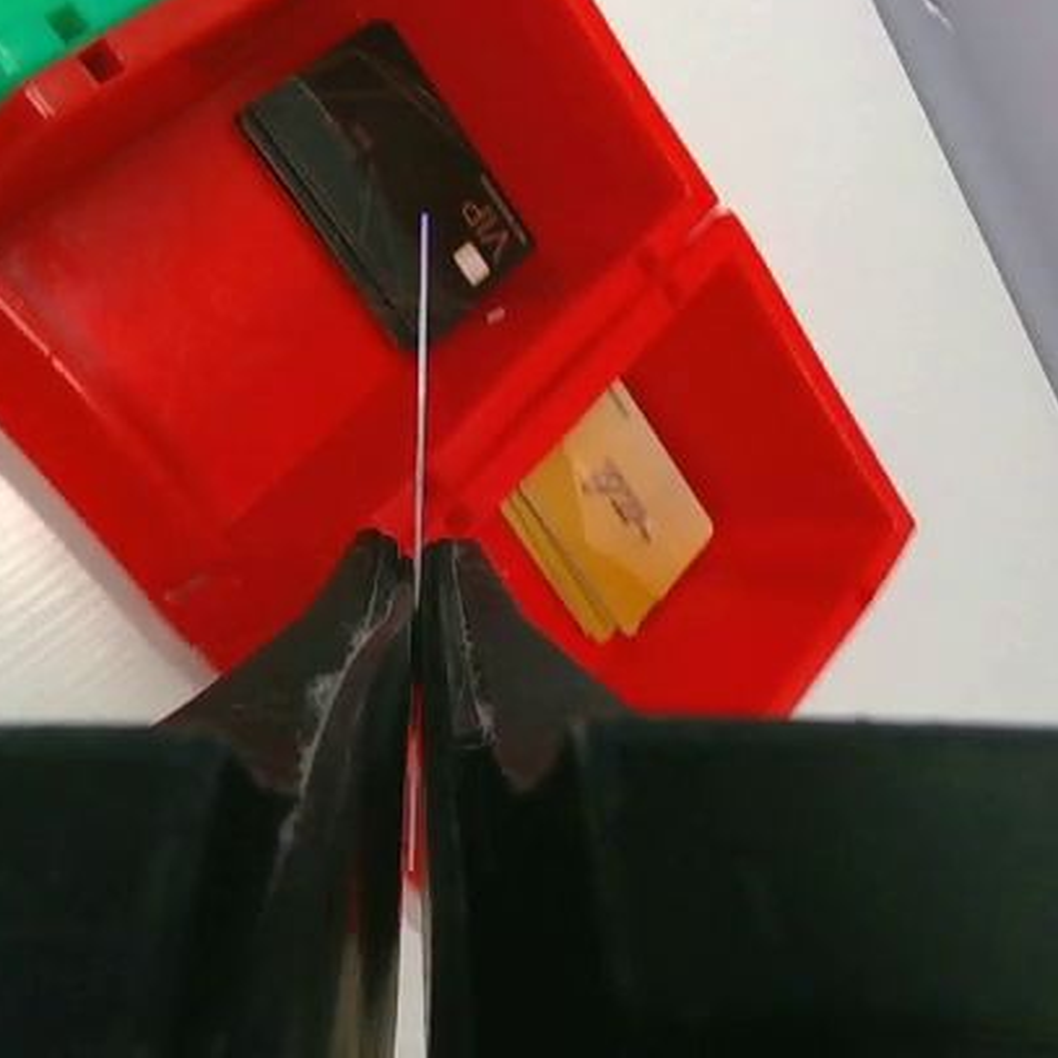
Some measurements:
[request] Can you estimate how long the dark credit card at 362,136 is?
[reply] 8.5 centimetres
